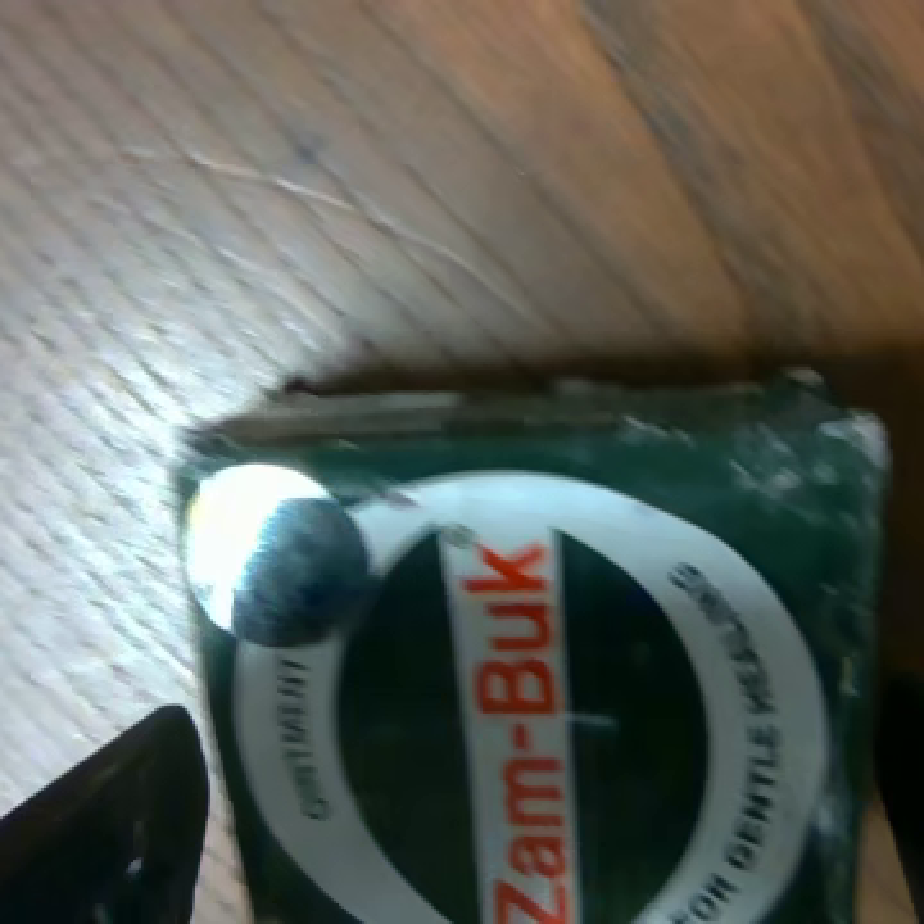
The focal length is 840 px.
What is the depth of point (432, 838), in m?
0.082
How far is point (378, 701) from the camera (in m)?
0.079
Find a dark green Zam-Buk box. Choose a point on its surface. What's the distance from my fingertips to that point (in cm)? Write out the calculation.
Where the fingertips would meet: at (514, 764), depth ≈ 9.5 cm
Dark green Zam-Buk box: at (532, 589), depth ≈ 7.5 cm
Ahead = object depth - fingertip depth = 7.5 - 9.5 = -2.0 cm
Right of the fingertips ≈ 0.2 cm
Down from the fingertips ≈ -2.3 cm
Total distance = √(ahead² + right² + down²) = √((-2.0)² + 0.2² + (-2.3)²) = 3.1 cm
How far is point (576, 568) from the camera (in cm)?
7.4
